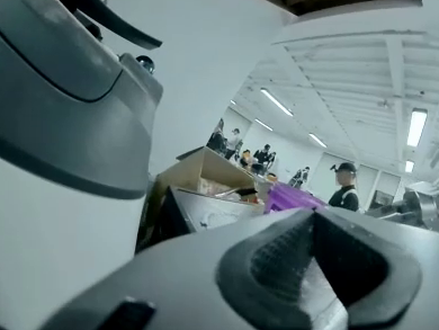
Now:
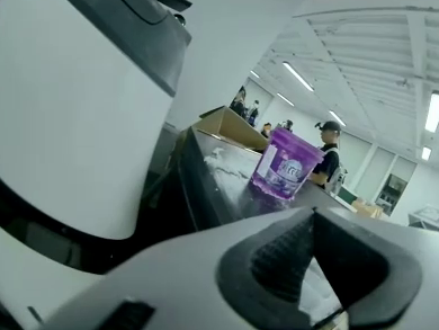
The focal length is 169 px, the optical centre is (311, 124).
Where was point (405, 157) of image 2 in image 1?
[389, 171]
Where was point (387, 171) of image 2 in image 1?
[372, 188]
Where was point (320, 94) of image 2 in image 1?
[299, 117]
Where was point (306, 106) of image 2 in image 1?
[285, 130]
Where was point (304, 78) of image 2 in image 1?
[282, 103]
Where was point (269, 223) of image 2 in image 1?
on the gripper
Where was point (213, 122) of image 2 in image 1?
[192, 165]
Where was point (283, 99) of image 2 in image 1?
[261, 125]
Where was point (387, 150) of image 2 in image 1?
[370, 167]
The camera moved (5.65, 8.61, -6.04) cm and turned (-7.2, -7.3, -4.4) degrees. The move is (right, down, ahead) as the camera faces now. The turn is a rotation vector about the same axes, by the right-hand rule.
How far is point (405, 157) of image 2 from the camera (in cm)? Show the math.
Match in image 1: (389, 171)
Lens distortion: too large to triangulate
Estimated depth: about 469.0 cm
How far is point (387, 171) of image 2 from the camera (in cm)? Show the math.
Match in image 1: (372, 188)
Lens distortion: too large to triangulate
Estimated depth: about 477.6 cm
